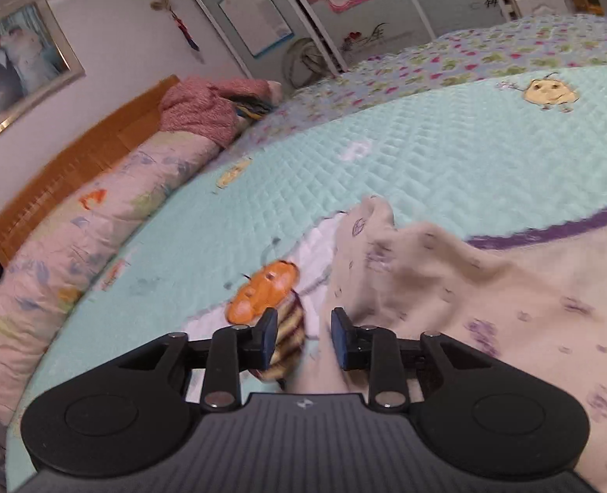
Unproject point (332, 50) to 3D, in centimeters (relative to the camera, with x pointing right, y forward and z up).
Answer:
(19.8, 167.4, 135.5)

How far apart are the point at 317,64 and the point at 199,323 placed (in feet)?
6.866

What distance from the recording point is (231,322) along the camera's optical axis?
21.4 centimetres

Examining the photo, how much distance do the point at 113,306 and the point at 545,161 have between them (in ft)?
1.969

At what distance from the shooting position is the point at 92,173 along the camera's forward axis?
1072 millimetres

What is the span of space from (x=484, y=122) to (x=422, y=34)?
5.653 ft

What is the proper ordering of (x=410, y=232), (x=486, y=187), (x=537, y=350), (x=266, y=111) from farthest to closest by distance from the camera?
(x=266, y=111), (x=486, y=187), (x=410, y=232), (x=537, y=350)

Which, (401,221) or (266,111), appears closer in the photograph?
(401,221)

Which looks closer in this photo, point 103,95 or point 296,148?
point 296,148

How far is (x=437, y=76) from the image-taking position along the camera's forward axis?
42.0cm

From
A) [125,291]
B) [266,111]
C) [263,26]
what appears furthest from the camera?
[263,26]

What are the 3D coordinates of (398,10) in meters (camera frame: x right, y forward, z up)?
(0.585, 1.279, 1.460)

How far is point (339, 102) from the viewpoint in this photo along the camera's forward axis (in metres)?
0.612

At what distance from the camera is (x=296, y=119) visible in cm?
72.5

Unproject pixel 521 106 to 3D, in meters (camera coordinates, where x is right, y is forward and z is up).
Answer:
(0.230, 0.214, 0.148)

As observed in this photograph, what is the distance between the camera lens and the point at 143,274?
441 mm

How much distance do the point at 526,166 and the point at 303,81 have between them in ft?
7.061

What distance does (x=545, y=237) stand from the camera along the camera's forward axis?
115 millimetres

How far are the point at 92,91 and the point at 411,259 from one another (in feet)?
6.006

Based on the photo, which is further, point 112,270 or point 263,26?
point 263,26

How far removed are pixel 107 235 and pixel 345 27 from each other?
1.836 meters

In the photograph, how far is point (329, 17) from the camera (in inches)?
58.22

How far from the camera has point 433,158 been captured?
234 mm
